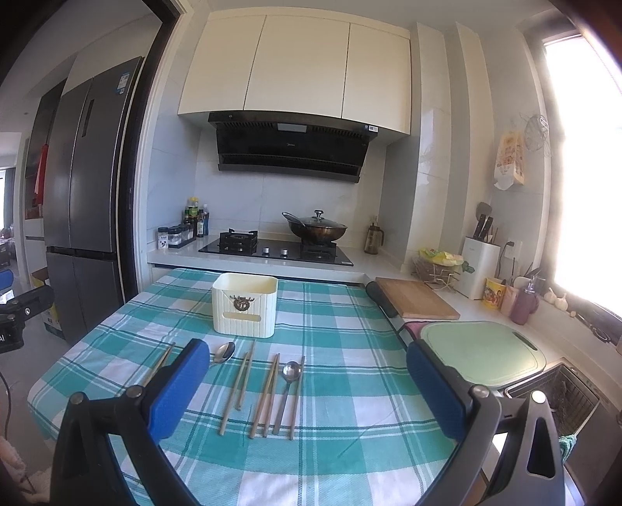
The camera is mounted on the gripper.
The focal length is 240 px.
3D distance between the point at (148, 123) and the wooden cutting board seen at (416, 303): 1289 millimeters
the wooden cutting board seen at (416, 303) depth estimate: 694 millimeters
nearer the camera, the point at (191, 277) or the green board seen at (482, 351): The green board seen at (482, 351)
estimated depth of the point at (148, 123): 732 millimeters
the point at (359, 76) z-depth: 944 millimeters
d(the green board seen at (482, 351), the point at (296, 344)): 479 millimeters
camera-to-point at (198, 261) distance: 985 millimeters
